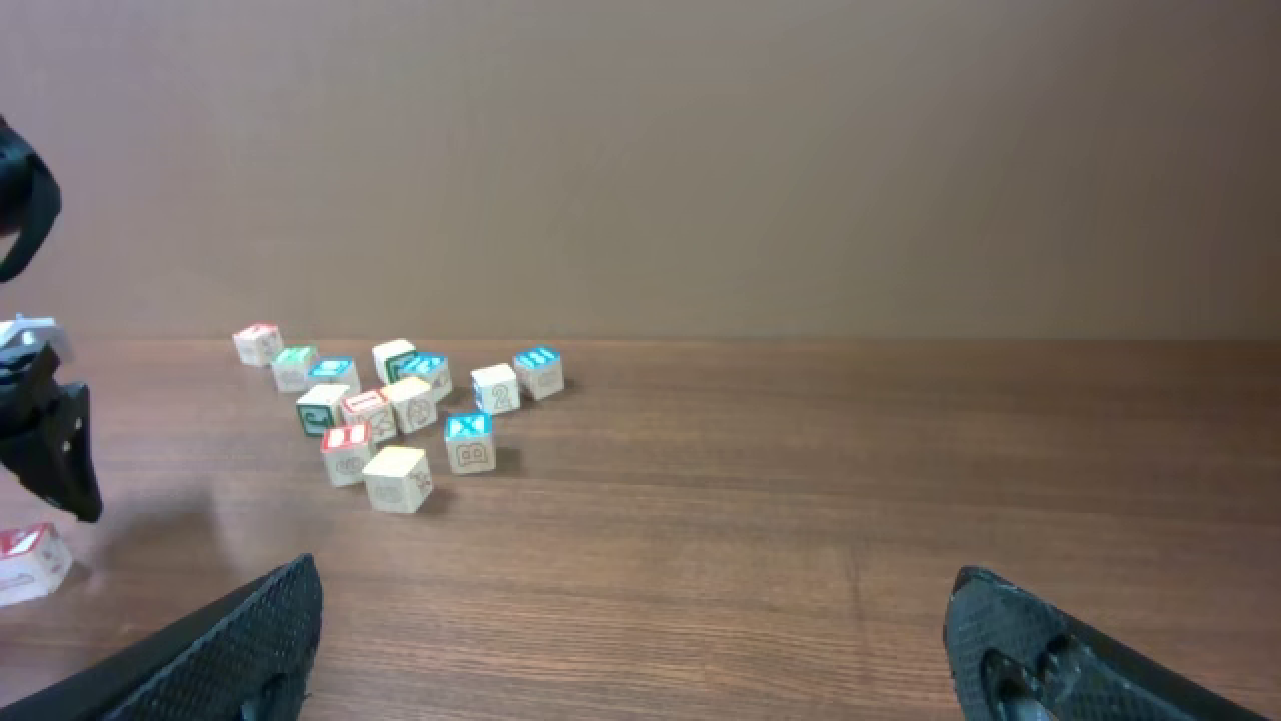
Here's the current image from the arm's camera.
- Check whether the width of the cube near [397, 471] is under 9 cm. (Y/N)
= Y
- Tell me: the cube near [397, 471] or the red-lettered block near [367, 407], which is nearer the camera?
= cube
